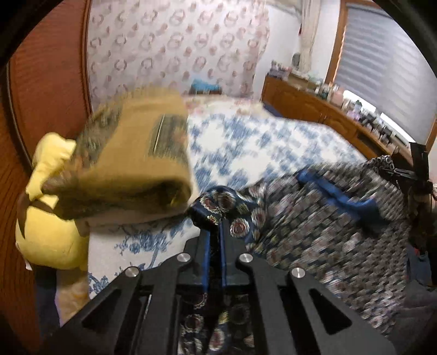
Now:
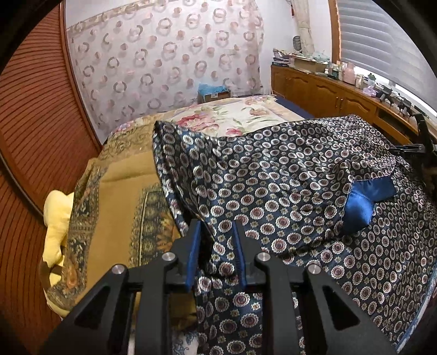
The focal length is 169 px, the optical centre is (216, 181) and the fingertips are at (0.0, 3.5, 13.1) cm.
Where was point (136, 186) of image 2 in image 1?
[154, 114]
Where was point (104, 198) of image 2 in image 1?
[125, 117]
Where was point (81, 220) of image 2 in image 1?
[100, 129]
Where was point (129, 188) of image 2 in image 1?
[147, 114]
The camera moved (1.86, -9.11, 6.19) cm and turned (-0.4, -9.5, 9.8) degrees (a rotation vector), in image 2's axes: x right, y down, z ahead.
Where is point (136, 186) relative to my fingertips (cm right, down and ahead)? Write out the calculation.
Match in image 1: (154, 114)
Lens distortion: too large to triangulate
Depth by eye ≈ 16.1 cm
Right of the camera ≈ -8.2 cm
Down from the camera ≈ 0.5 cm
From the fingertips = (right, down, depth) - fingertips = (-8.2, 0.5, 16.1) - (0.0, 3.5, 13.1) = (-8.2, -3.0, 3.0) cm
Between the fingers? no
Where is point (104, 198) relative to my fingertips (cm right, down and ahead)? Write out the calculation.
Match in image 1: (125, 117)
Lens distortion: too large to triangulate
Depth by eye ≈ 15.3 cm
Right of the camera ≈ -12.2 cm
Down from the camera ≈ 1.8 cm
From the fingertips = (right, down, depth) - fingertips = (-12.2, 1.8, 15.3) - (0.0, 3.5, 13.1) = (-12.2, -1.7, 2.2) cm
Between the fingers? no
